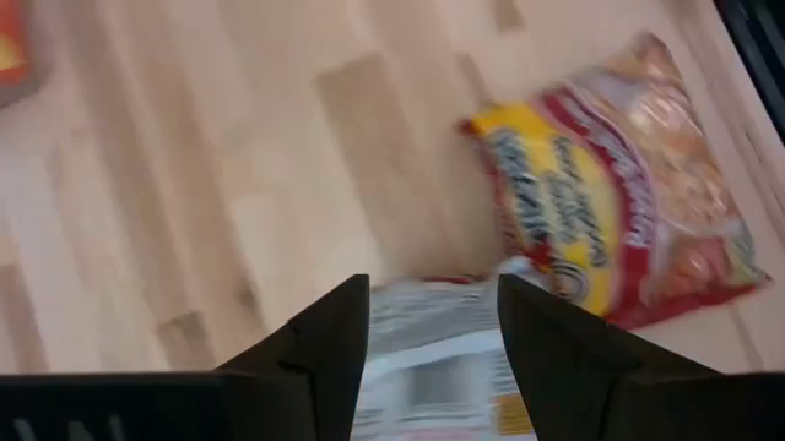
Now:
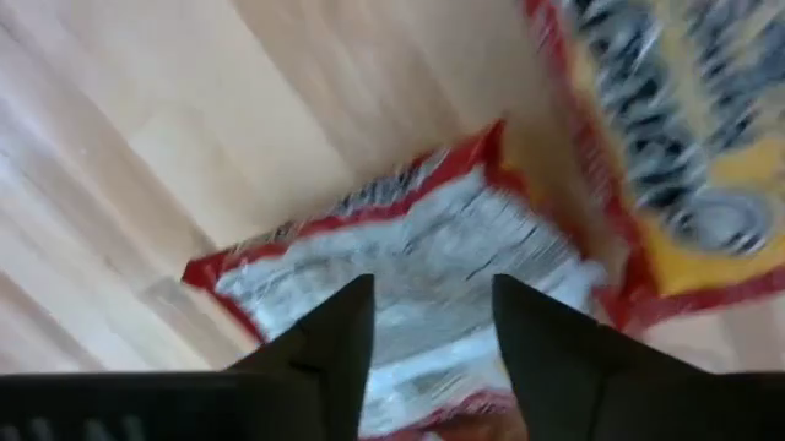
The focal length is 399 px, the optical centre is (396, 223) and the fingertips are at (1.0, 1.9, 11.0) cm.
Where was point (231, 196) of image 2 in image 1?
[293, 263]
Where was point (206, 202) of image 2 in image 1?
[269, 261]
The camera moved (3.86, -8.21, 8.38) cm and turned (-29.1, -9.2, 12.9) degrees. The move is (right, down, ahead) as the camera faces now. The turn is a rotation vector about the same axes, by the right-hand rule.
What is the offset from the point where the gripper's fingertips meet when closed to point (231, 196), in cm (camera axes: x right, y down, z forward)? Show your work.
Match in image 1: (293, 263)
Lens distortion: small
Corrected for the turn = (293, 263) rotated by (29.1, 9.2, -12.9) degrees = (343, 70)
Shift in y = 70 − 196 = -126 px
Pixels from centre = 70 − 223 = -153 px
Depth = (focal length × move down − pixels from centre × move ahead) / shift = (399 × (-8.21) − (-153) × 8.38) / (-126) = (-3275.79 − (-1282.14)) / (-126) = -1993.65 / (-126) = 15.8 cm
Right of the camera = (x − centre x) × depth / focal length = (231 − 396) × 15.8 / 399 = -6.5 cm
Down from the camera = (y − centre y) × depth / focal length = (196 − 223) × 15.8 / 399 = -1.1 cm
From the fingertips = (right, down, depth) − fingertips = (-6.5, -1.1, 15.8) − (1.0, 1.9, 11.0) = (-7.5, -3.0, 4.8) cm
Between the fingers? no
